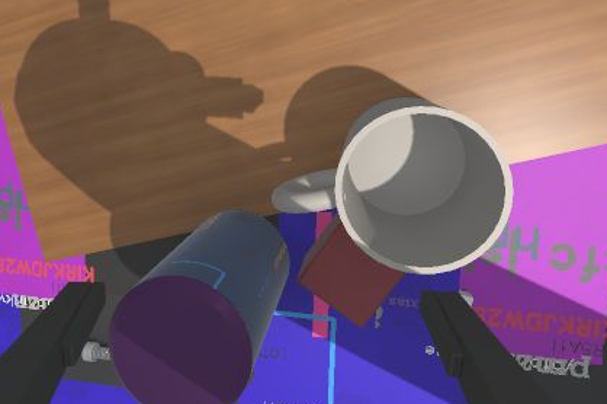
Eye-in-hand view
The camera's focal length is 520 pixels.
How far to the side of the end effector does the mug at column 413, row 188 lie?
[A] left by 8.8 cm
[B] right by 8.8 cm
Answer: B
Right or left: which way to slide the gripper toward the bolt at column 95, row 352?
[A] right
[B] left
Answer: B
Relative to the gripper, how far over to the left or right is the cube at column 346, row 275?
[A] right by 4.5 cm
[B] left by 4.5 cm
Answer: A
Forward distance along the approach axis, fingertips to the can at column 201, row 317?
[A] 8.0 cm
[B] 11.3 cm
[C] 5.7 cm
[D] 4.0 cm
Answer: A
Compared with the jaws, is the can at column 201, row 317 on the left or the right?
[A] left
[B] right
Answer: A
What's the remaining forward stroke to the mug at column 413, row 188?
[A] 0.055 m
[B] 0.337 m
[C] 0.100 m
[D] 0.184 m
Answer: D
